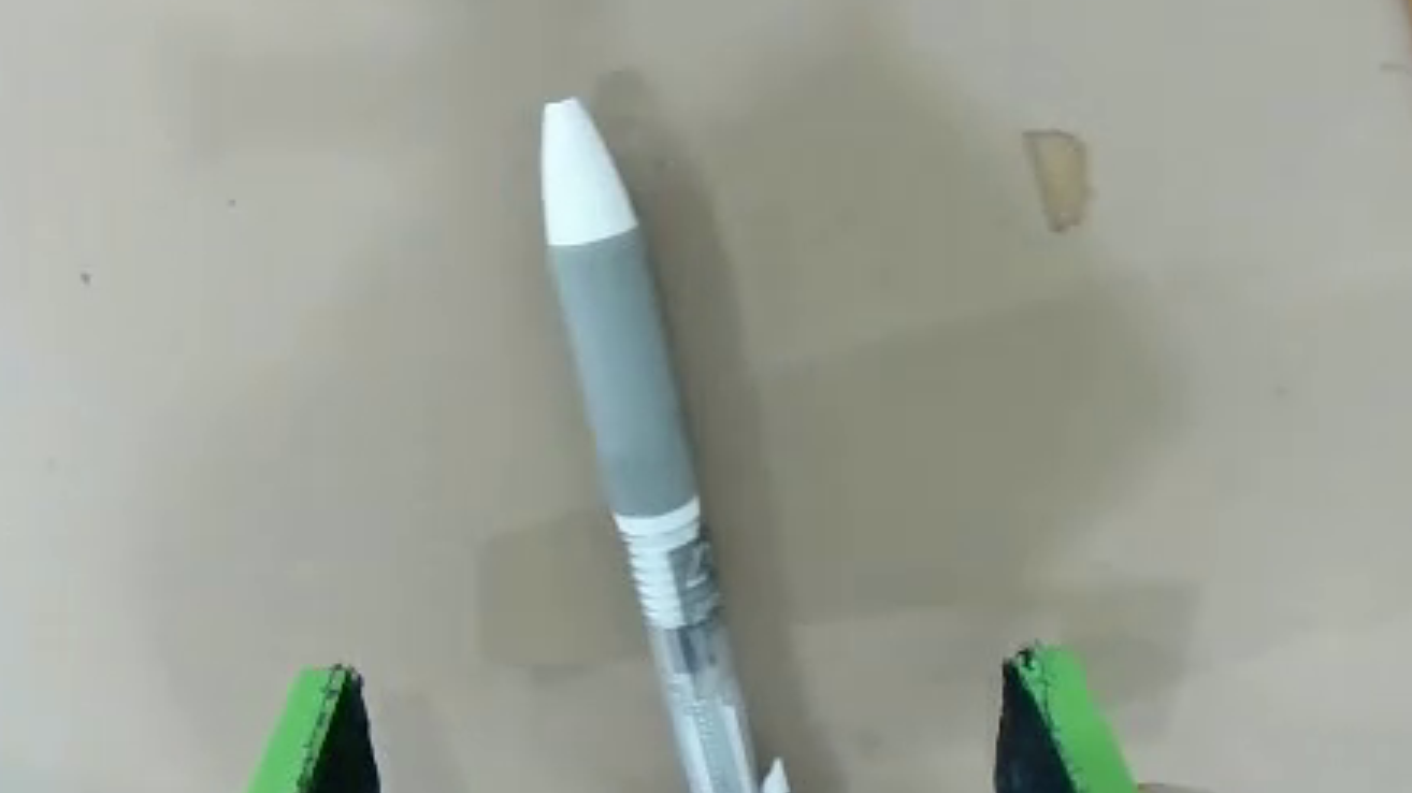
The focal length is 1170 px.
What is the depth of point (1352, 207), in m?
0.130
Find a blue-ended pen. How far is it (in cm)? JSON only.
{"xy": [601, 272], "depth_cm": 13.6}
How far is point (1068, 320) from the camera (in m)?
0.139
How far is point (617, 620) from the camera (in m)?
0.161
